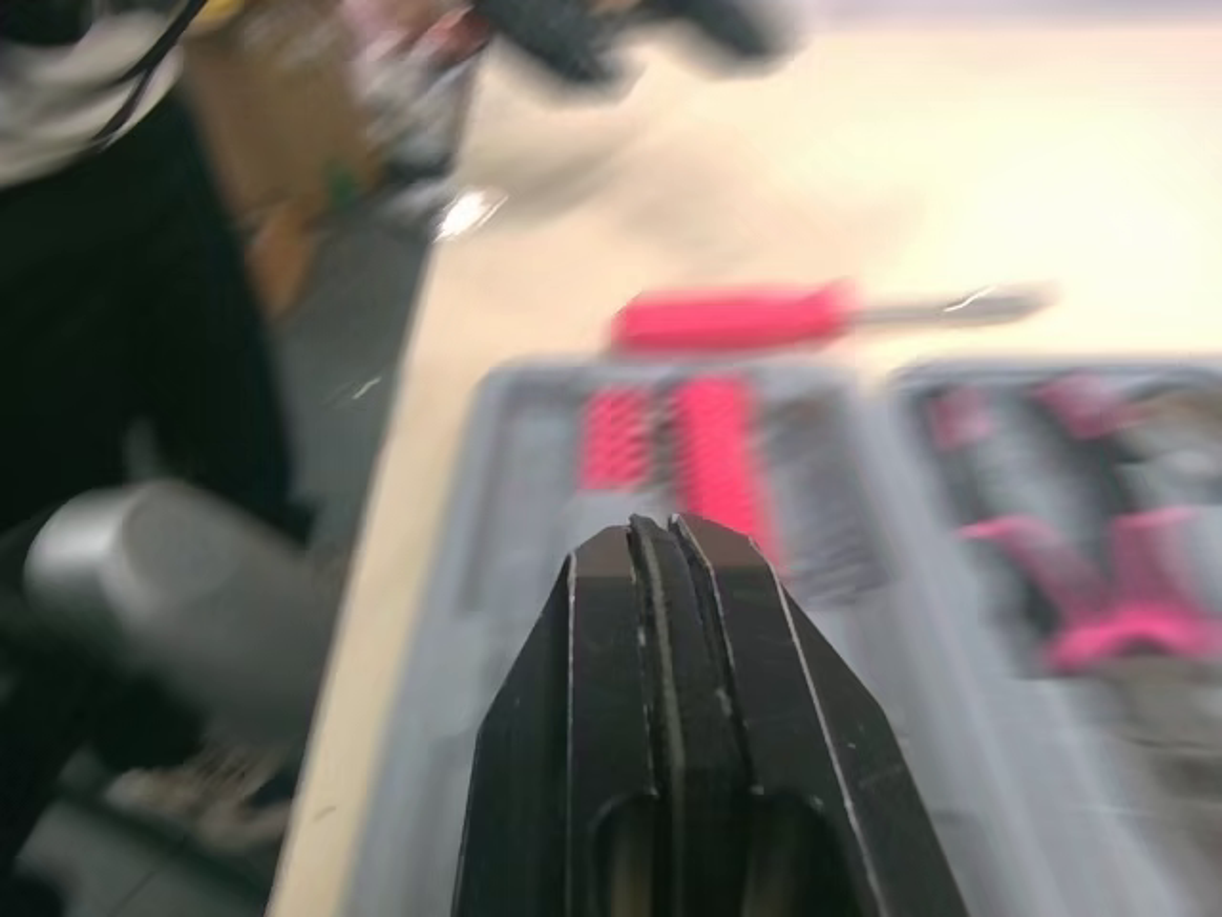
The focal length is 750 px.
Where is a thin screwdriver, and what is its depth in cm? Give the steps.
Location: (753, 316)
Edges: (827, 286), (830, 339)
Apparent span = sqrt((830 - 827)^2 + (339 - 286)^2) = 53 px
Real span ≈ 2.1 cm
Depth = focal length * real span / apparent span = 750 * 2.1 / 53 = 29.7 cm
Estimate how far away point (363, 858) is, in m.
0.15
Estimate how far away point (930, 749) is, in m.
0.16
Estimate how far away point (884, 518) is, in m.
0.20
